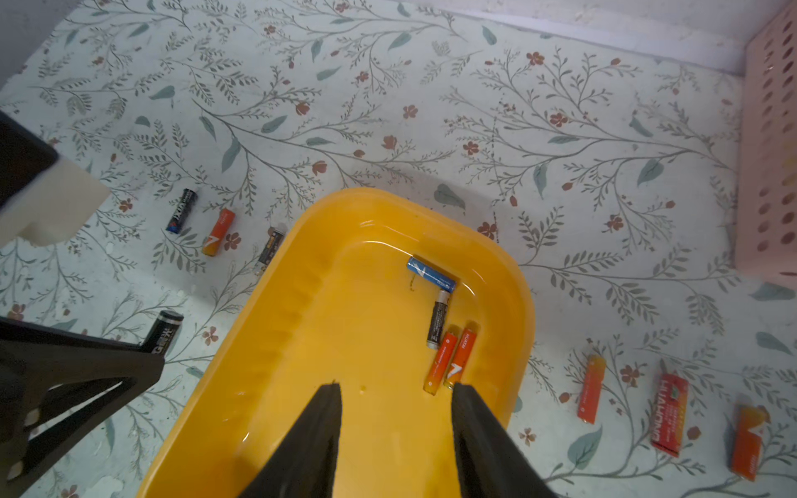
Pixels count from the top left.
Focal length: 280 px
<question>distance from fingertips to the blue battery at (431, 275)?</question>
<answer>That's about 14.2 cm.</answer>
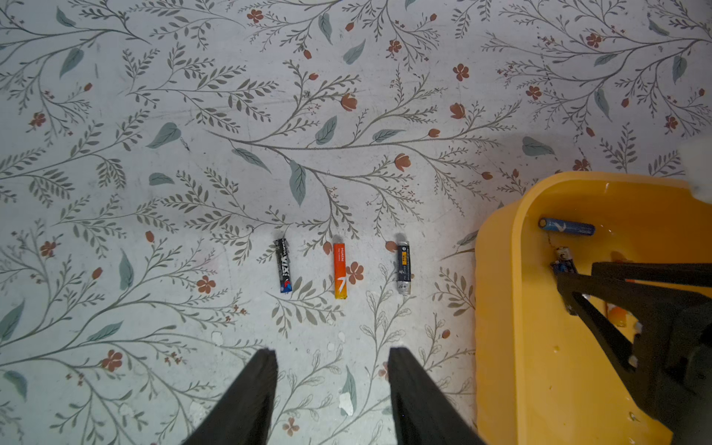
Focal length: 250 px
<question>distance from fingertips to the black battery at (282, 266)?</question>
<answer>That's about 12.1 cm.</answer>
